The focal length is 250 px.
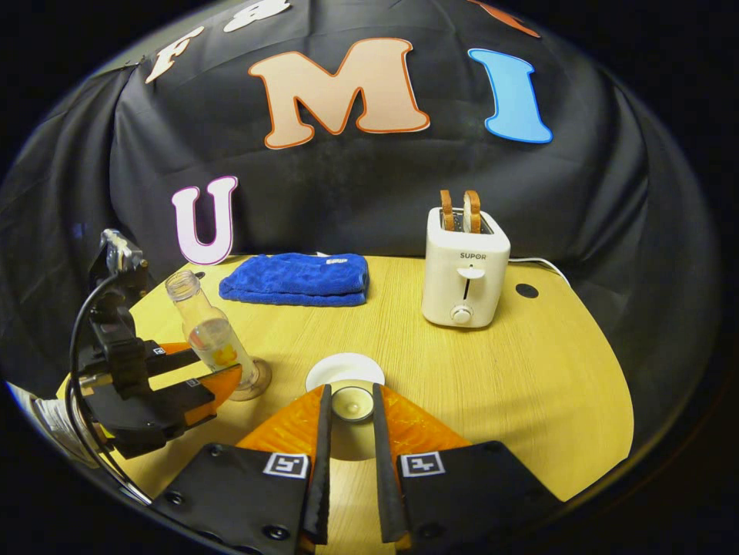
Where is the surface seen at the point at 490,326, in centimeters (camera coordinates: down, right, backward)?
(9.3, 20.9, -38.3)

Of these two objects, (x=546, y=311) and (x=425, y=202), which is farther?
(x=425, y=202)

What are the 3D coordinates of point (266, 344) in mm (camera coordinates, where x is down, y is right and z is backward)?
(128, -174, -383)

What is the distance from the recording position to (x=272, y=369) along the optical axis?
332 millimetres

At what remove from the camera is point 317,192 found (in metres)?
0.584

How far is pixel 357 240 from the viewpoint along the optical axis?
2.119ft

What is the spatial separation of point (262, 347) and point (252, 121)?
1.982 feet

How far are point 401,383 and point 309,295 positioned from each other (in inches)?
10.66

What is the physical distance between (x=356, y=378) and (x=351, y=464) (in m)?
0.119

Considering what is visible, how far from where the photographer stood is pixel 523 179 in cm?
43.0

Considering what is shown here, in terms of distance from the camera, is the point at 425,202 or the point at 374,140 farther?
the point at 425,202

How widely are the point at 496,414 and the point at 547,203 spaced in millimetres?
493

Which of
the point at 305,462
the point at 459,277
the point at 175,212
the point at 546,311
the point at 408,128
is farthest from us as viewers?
the point at 175,212

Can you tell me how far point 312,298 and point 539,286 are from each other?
0.496 m

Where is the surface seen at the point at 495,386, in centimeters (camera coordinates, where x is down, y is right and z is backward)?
(16.3, 17.2, -27.3)

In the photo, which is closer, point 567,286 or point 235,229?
point 567,286

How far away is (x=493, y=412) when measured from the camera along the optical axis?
237 mm

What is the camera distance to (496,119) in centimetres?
37.1

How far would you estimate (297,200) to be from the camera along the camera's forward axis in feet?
1.990

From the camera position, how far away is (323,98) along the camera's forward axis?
419 mm

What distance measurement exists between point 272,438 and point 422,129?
1.947 feet

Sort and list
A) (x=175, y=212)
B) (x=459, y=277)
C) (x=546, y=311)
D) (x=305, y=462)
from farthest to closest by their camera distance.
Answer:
(x=175, y=212) > (x=546, y=311) > (x=459, y=277) > (x=305, y=462)

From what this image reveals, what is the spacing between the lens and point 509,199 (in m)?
0.467
